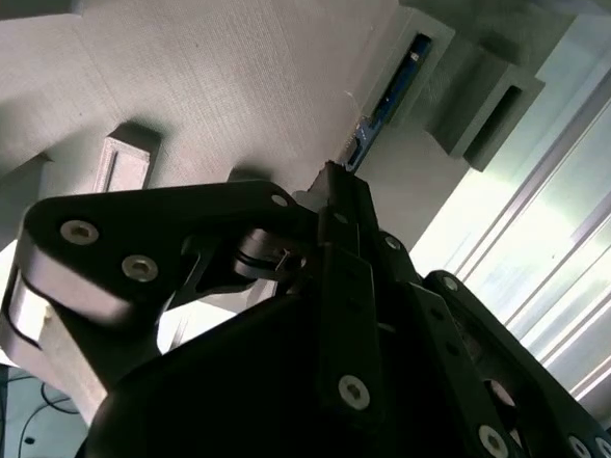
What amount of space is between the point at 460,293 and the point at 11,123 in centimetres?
17.7

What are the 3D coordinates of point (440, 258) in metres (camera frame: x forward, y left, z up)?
(0.201, -0.066, -0.014)

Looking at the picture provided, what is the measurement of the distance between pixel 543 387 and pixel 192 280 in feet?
0.281

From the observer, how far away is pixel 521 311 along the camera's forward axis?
220 mm

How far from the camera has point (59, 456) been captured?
1534mm

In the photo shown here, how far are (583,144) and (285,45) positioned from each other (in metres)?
0.131

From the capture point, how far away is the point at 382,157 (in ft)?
0.552

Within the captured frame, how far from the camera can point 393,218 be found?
184 millimetres

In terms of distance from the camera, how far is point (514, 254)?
7.90 inches

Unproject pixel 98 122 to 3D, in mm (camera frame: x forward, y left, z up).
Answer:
(160, 81, 42)

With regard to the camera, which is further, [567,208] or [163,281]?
[567,208]

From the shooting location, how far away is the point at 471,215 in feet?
0.618

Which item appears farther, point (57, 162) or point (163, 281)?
point (57, 162)

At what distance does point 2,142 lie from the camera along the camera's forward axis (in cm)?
16.6

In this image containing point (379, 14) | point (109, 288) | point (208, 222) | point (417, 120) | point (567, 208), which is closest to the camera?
point (109, 288)

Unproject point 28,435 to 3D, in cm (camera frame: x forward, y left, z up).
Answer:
(148.2, 98.7, -73.7)

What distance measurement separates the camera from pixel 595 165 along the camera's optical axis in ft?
0.575

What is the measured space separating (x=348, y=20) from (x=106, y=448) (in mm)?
140

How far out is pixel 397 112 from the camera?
13.5cm

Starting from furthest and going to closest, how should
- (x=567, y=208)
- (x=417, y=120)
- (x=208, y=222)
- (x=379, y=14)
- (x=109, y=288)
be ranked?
(x=567, y=208), (x=417, y=120), (x=379, y=14), (x=208, y=222), (x=109, y=288)

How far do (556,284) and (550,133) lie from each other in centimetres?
8.5

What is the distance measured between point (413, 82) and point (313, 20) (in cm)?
4.2

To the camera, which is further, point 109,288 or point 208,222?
point 208,222
